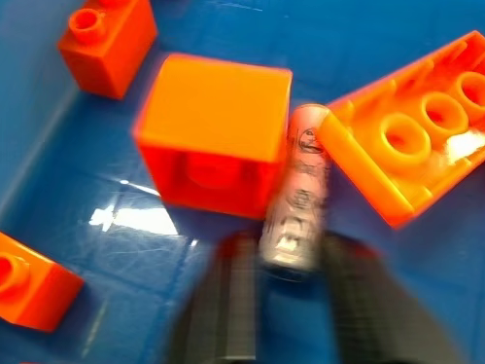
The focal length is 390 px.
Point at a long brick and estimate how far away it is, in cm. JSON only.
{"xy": [425, 124], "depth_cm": 10.0}
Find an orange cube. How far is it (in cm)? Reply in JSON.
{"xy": [212, 146], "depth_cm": 8.6}
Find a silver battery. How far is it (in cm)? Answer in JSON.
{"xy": [299, 196], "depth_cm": 10.2}
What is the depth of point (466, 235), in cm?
10.9
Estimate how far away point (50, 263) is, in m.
0.09
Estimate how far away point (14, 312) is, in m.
0.09
